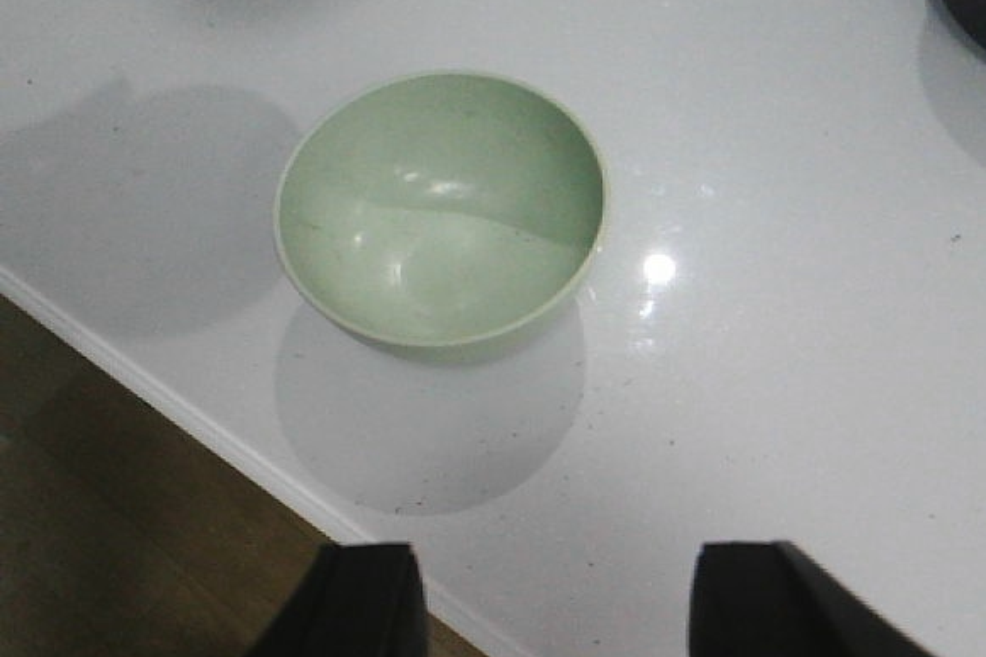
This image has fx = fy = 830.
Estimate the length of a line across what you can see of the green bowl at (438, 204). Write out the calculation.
Real size ≈ 12.7 cm
Opposite edges: (275, 210), (601, 210)
Apparent size = 601 - 275 = 326 px
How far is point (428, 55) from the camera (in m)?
0.446
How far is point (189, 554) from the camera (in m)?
1.080
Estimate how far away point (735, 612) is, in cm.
9.5
